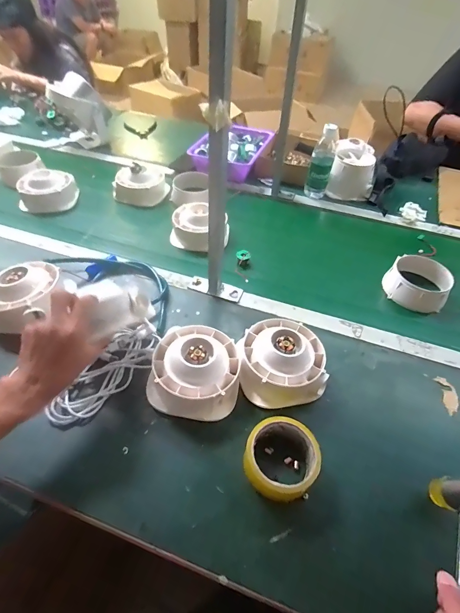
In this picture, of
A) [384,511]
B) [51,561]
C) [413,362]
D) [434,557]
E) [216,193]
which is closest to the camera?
[434,557]

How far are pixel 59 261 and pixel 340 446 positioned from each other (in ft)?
1.93

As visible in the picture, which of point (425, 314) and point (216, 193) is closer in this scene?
point (216, 193)

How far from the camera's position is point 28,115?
1.26 m

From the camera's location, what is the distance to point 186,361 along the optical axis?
0.47 metres

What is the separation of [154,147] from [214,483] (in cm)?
120.3

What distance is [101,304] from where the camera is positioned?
436 millimetres

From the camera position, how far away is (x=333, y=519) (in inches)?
15.59

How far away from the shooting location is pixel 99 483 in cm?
41.4

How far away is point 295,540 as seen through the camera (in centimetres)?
38.0

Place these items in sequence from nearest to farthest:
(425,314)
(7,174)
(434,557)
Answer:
(434,557), (425,314), (7,174)

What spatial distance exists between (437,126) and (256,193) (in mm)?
674

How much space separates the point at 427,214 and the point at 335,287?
38.1 cm

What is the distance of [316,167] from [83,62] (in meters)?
1.42

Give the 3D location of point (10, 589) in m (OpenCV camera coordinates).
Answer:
(-0.493, 0.635, 0.737)

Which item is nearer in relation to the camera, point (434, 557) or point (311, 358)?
point (434, 557)

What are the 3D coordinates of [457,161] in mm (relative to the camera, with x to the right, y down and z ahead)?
(743, -473, 1071)

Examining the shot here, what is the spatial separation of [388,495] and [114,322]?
1.397 ft

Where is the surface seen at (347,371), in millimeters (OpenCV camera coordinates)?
(196, 108, 546)

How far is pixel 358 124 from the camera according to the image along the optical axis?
187.8 centimetres

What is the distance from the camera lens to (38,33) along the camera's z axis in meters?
1.42

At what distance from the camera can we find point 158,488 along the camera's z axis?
16.09 inches
